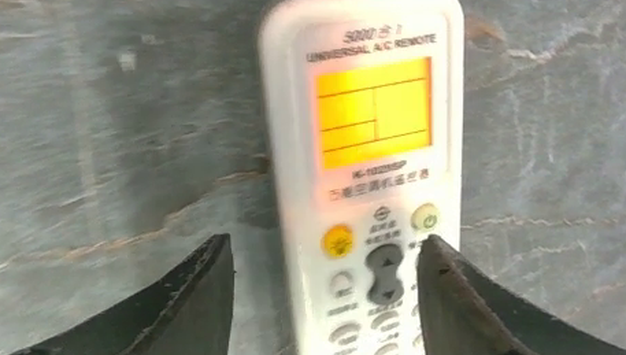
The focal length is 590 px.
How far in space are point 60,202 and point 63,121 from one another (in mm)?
20

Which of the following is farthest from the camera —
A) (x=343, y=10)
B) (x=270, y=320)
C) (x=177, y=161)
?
(x=270, y=320)

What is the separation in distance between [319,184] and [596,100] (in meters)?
0.114

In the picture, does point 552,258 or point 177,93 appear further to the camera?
point 552,258

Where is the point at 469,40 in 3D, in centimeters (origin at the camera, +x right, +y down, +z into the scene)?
(4.5, -3.9, 16.9)

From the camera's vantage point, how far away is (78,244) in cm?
14.7

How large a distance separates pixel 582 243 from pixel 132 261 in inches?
6.47

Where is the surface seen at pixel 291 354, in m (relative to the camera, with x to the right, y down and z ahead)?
(-0.007, 0.055, 0.186)

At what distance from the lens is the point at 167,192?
151 mm

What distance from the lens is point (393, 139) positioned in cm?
14.3

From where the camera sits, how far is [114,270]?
15.3cm

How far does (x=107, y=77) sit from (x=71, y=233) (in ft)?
0.129

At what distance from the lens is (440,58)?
140 mm

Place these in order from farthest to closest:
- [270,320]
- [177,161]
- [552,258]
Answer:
1. [552,258]
2. [270,320]
3. [177,161]

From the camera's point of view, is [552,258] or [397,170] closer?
[397,170]

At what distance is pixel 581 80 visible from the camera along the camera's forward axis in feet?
0.628

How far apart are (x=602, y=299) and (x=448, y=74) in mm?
151

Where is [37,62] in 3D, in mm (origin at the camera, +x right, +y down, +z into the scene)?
(-59, -25, 128)

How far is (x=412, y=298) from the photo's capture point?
0.164 metres

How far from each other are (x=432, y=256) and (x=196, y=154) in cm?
6.4

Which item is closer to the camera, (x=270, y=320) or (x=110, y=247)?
(x=110, y=247)

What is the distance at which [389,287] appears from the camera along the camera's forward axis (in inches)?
6.27

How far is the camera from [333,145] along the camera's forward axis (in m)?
0.138
